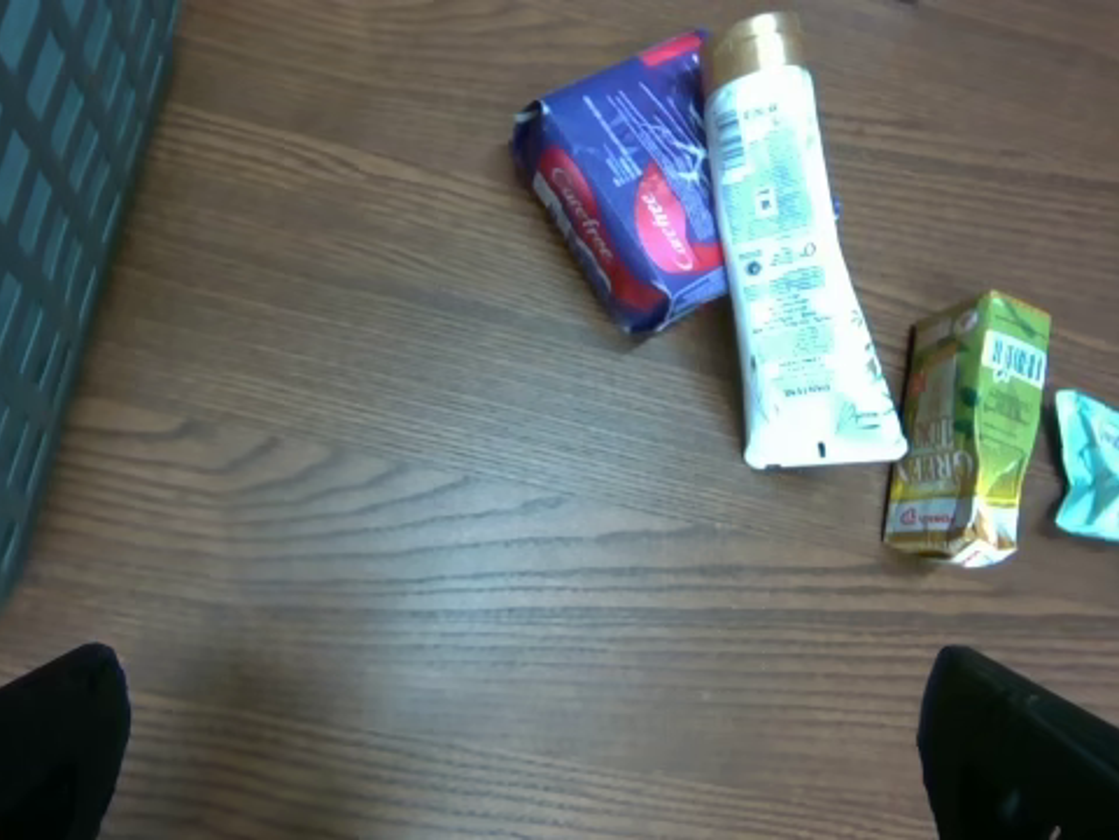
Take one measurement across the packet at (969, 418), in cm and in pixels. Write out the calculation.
Real span ≈ 13.7 cm
Edge pixels: (948, 558), (989, 293)
Span in the image = sqrt((989 - 948)^2 + (558 - 293)^2) = 268 px
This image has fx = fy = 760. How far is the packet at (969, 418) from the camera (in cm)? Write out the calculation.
Depth = focal length * real span / span in the image = 760 * 13.7 / 268 = 38.9 cm
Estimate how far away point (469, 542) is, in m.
0.366
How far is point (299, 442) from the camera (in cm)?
36.3
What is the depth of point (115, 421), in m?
0.350
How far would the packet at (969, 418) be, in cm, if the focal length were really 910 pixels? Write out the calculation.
Depth = focal length * real span / span in the image = 910 * 13.7 / 268 = 46.5 cm
